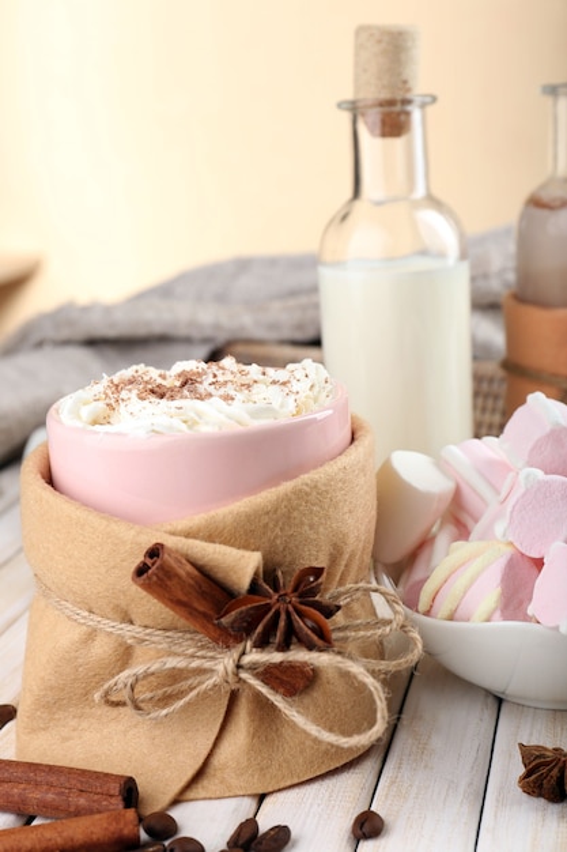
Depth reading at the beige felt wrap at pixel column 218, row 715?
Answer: 0.519 m
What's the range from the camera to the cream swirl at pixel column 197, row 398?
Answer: 0.524 m
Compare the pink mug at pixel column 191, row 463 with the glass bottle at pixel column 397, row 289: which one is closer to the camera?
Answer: the pink mug
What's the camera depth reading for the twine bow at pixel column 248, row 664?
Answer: 0.499 m
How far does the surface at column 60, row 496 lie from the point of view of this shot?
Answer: 0.516 m
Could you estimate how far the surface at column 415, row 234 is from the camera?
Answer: 0.732 m
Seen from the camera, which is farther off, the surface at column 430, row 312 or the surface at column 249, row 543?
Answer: the surface at column 430, row 312
